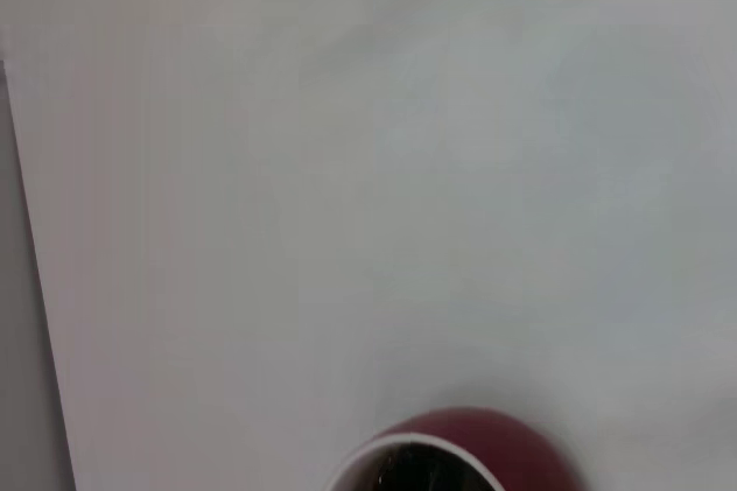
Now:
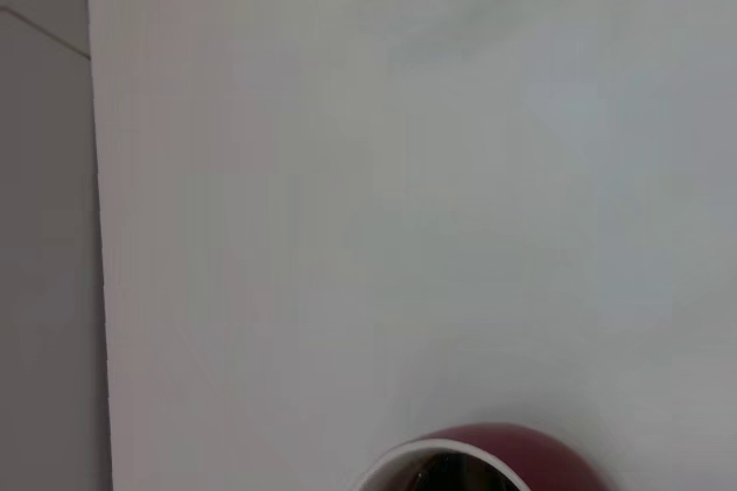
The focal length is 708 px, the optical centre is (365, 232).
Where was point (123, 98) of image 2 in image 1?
[47, 118]
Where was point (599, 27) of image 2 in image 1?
[512, 20]
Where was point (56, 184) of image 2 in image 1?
out of view
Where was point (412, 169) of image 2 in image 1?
[348, 169]
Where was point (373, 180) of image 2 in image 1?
[312, 182]
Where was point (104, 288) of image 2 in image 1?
[51, 313]
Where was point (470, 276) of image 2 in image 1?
[414, 268]
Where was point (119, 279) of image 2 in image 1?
[65, 302]
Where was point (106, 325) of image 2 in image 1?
[58, 350]
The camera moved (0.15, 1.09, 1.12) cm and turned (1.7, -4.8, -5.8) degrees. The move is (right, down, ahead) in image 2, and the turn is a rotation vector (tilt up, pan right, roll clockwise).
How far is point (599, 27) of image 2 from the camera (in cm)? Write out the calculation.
In image 1: (512, 20)
Lens distortion: small
With the camera's turn undone = (512, 20) rotated by (-1.7, 4.8, 5.8) degrees = (594, 57)
Parallax in y = 57 - 27 = 30 px
Pixels from centre = 57 - 232 = -175 px
Depth = (focal length × move down - pixels from centre × move ahead) / parallax = (708 × 1.09 - (-175) × 1.12) / 30 = (771.72 - (-196)) / 30 = 967.72 / 30 = 32.3 cm
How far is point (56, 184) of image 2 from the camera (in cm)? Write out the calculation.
In image 1: out of view, so can't triangulate
Depth by eye ≈ 46.9 cm
